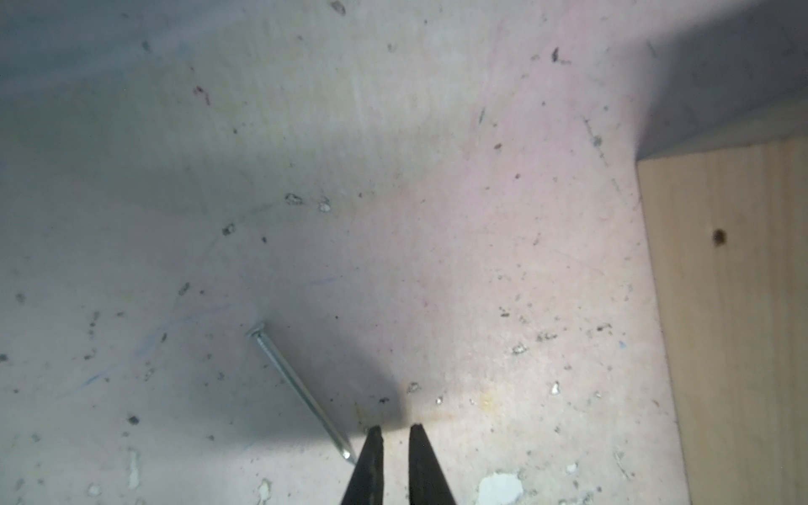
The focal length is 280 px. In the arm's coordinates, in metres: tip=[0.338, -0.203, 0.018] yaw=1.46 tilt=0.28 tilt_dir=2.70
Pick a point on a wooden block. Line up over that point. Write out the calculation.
Wooden block: pixel (725, 202)
Going straight down, the gripper lands at: (393, 420)
Gap right in the image ≈ 0.077 m
Gap up in the image ≈ 0.070 m
Image right, in the arm's axes = (cos(yaw), sin(yaw)) = (cos(1.46), sin(1.46)) = (0.111, 0.994)
Image up, in the arm's axes = (-sin(yaw), cos(yaw)) = (-0.994, 0.111)
Move = gap right × image right + gap up × image up = 0.077 × (0.111, 0.994) + 0.070 × (-0.994, 0.111) = (-0.061, 0.084) m
Goal = tip + move = (0.338, -0.203) + (-0.061, 0.084) = (0.277, -0.119) m
Length of the move = √((-0.061)² + 0.084²) = 0.104 m
Lined up already (within 0.02 m)? 0.104 ≥ 0.02, so no
